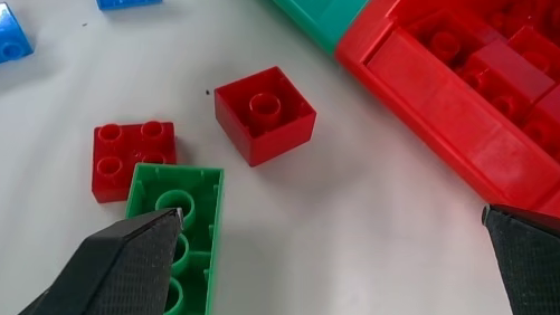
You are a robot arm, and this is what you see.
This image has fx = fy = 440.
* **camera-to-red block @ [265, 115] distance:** 0.178 m
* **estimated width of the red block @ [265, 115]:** 0.035 m
